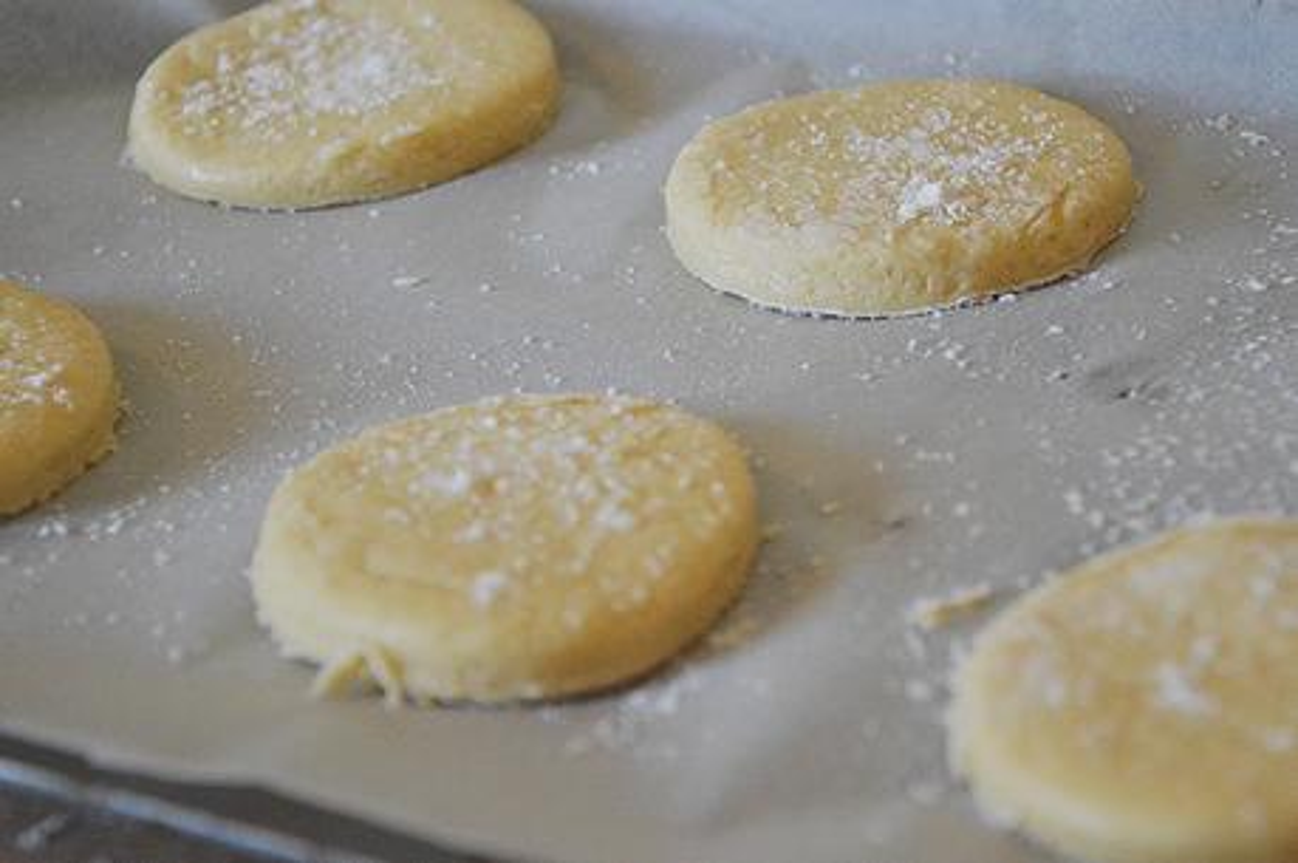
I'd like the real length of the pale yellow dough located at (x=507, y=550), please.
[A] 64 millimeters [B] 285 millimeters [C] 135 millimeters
A
